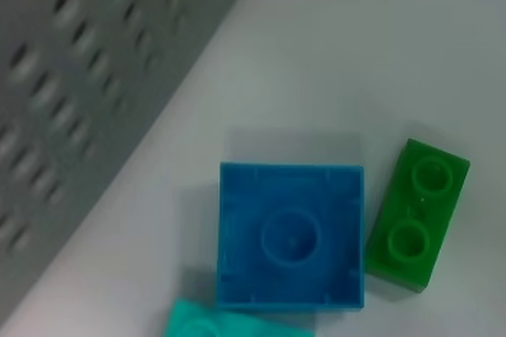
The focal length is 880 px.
Prompt: What would you say the width of the blue block near <291, 220> is? A rough figure will do.
Response: 3 centimeters.

Prompt: i need the depth for the green block near <409, 230>
A rough figure will do.
Response: 19 centimeters.

Prompt: Range to the blue block near <291, 220>? A rough figure will do.
Response: 19 centimeters.

Prompt: Tell me how long the green block near <409, 230> is, end to end. A rough figure will do.
Response: 3 centimeters.

Prompt: Check whether the width of the green block near <409, 230> is under 3 centimeters.
Response: Yep.

